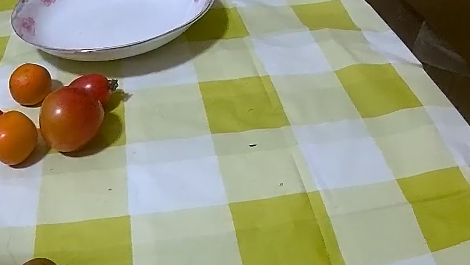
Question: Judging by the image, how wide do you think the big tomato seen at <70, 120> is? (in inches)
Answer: 1.6 inches

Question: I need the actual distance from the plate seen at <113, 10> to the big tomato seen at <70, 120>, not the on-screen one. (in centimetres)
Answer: 18.1 centimetres

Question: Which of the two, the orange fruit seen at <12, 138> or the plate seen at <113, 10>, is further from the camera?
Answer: The plate

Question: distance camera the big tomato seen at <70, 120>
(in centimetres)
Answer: 24.0 centimetres

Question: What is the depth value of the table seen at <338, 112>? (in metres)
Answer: 0.278 metres

